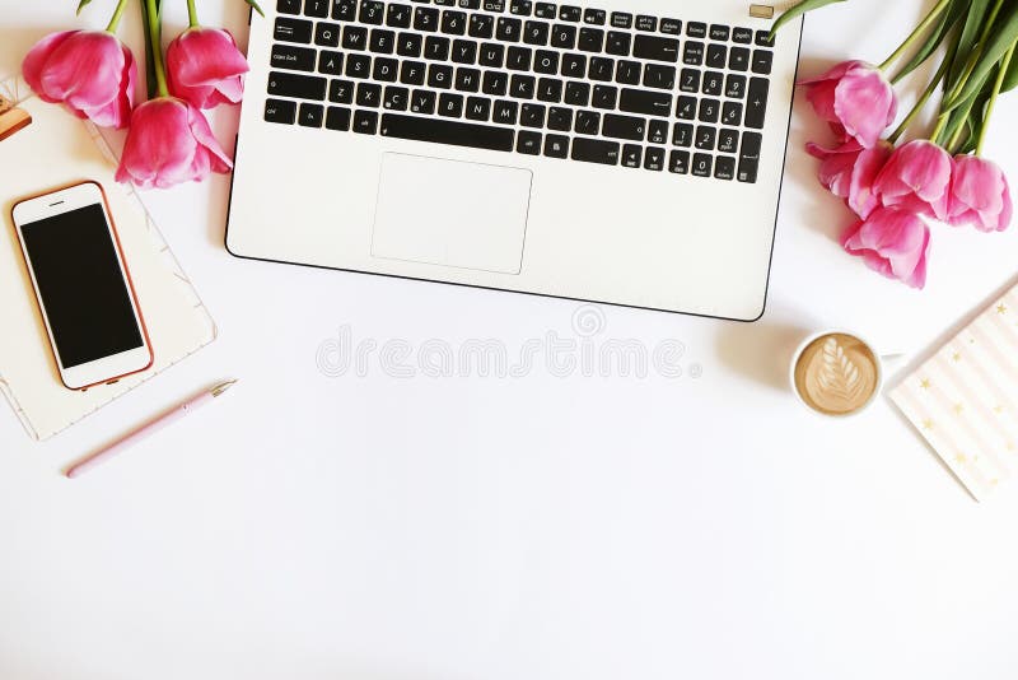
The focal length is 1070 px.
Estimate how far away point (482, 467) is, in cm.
77.6
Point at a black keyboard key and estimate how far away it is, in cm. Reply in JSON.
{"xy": [447, 133], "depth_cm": 73.6}
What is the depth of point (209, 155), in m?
0.720
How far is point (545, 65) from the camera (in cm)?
73.6
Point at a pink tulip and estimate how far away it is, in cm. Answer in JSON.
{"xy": [84, 75], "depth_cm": 69.7}
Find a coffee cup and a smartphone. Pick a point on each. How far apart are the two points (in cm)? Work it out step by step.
Coffee cup: at (836, 373), depth ≈ 75.5 cm
Smartphone: at (83, 287), depth ≈ 75.9 cm
Offset across the image ≈ 53.5 cm
Depth offset = 75.9 − 75.5 = 0.4 cm
Total distance = √(offset across the image² + depth offset²) = √(53.5² + 0.4²) = 53.5 cm
